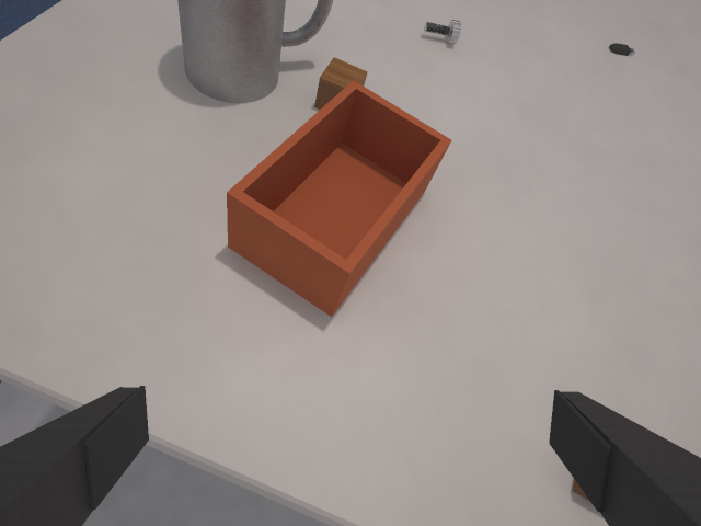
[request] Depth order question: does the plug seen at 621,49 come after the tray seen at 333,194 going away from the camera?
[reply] Yep
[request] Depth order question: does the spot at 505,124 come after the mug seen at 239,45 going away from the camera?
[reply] Yep
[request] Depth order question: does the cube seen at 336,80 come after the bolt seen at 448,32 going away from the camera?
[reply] Nope
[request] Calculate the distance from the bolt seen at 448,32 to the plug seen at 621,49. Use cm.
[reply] Around 20.0 cm.
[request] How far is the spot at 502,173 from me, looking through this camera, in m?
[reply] 0.350 m from the camera.
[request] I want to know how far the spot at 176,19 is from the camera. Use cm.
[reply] 36.2 cm.
